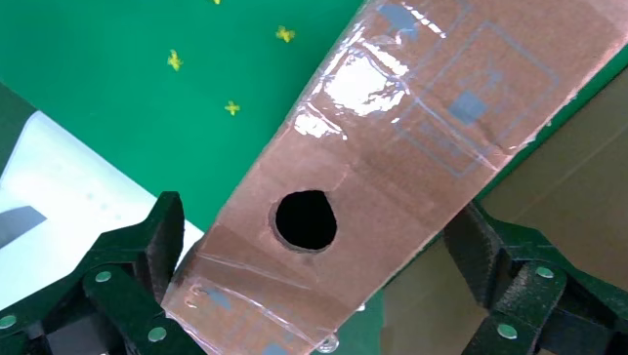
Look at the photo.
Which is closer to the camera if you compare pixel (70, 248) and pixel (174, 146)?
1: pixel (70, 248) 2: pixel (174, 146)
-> 2: pixel (174, 146)
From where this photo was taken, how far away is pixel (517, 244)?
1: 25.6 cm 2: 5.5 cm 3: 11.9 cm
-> 3: 11.9 cm
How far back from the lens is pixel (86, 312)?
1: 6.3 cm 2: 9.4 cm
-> 2: 9.4 cm
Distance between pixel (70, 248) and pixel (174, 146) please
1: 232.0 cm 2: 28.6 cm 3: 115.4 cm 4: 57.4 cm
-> 4: 57.4 cm
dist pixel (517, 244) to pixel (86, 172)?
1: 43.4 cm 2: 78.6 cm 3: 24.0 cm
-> 2: 78.6 cm
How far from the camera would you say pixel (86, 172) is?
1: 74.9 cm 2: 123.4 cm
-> 1: 74.9 cm
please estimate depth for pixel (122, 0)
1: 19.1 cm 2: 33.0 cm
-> 2: 33.0 cm
